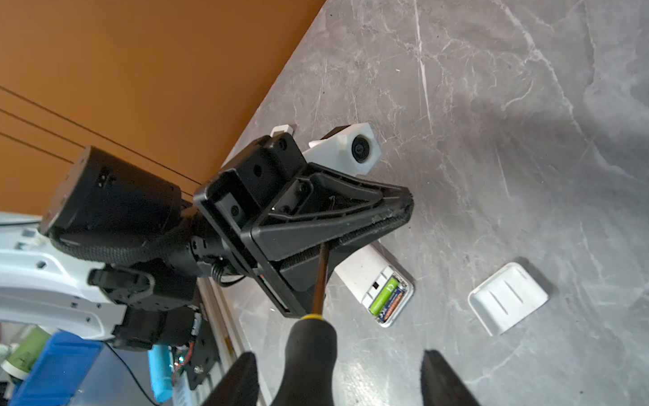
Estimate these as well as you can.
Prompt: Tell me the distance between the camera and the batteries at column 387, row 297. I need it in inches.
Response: around 12.9 in

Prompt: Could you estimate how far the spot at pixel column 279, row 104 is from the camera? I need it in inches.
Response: around 27.2 in

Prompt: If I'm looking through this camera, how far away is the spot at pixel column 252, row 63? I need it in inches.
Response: around 28.5 in

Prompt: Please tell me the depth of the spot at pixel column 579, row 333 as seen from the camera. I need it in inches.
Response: around 8.7 in

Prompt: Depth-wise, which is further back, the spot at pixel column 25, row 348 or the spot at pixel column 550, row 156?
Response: the spot at pixel column 25, row 348

